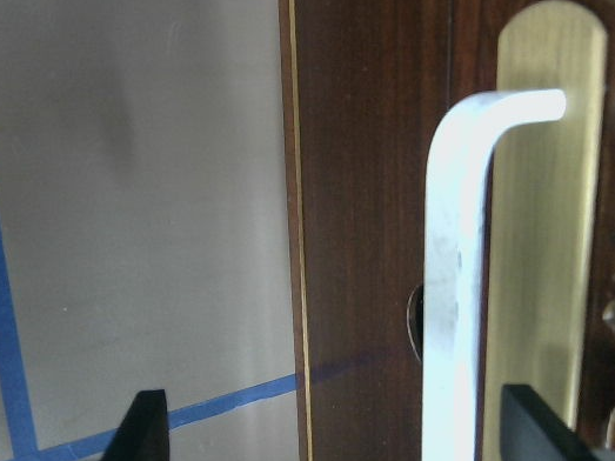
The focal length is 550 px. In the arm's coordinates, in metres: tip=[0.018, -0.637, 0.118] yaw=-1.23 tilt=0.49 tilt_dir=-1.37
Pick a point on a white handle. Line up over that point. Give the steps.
White handle: at (455, 273)
Going straight down, the gripper lands at: (199, 284)
Offset right in the picture ≈ 0.013 m
Offset up in the picture ≈ 0.046 m
Picture right, in the arm's axes = (cos(yaw), sin(yaw)) = (cos(-1.23), sin(-1.23)) = (0.334, -0.942)
Picture up, in the arm's axes = (-sin(yaw), cos(yaw)) = (0.942, 0.334)
Move = offset right · picture right + offset up · picture up = 0.013 · (0.334, -0.942) + 0.046 · (0.942, 0.334) = (0.048, 0.003) m
Target = tip + move = (0.018, -0.637) + (0.048, 0.003) = (0.066, -0.634) m
Length of the move = √(0.048² + 0.003²) = 0.048 m
Lined up before moving (within 0.02 m)? 0.048 ≥ 0.02, so no
